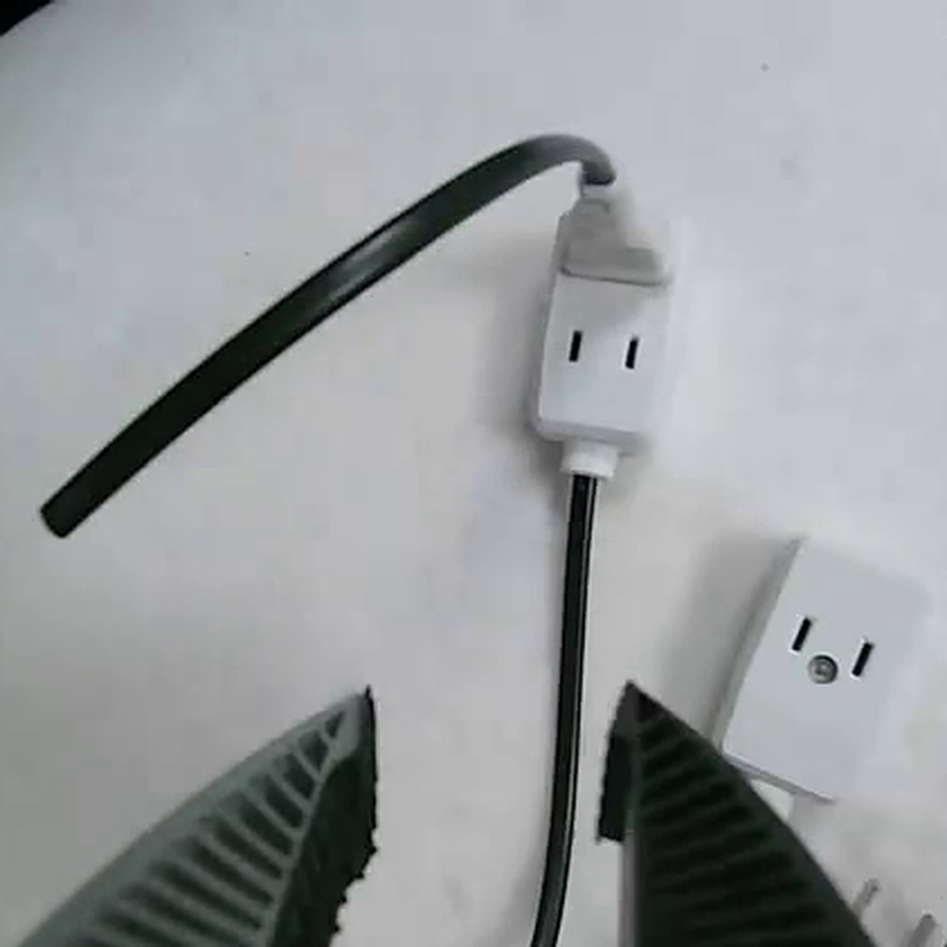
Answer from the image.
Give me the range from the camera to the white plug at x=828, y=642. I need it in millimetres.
191
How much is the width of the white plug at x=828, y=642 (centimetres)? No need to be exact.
3
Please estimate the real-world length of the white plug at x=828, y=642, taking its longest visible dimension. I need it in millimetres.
44
